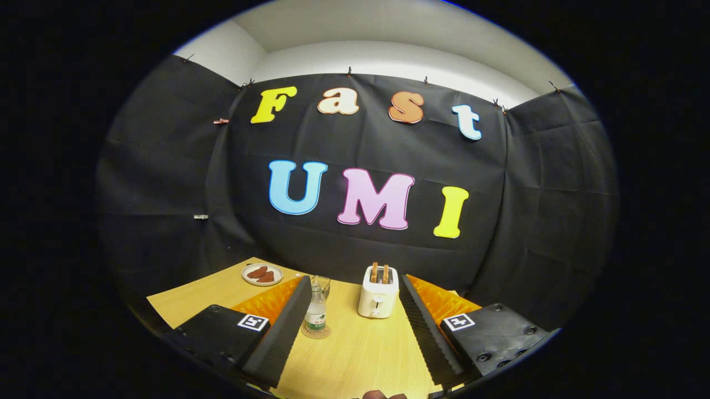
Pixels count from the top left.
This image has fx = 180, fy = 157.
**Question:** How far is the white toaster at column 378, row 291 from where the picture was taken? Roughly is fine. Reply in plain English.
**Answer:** 51 centimeters.

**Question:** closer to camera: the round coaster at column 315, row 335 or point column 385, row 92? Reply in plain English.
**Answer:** The nearer one is the round coaster at column 315, row 335.

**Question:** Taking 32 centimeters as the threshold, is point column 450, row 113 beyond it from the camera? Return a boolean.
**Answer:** True

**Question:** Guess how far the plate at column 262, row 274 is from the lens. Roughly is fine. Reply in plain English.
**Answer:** 72 centimeters, roughly.

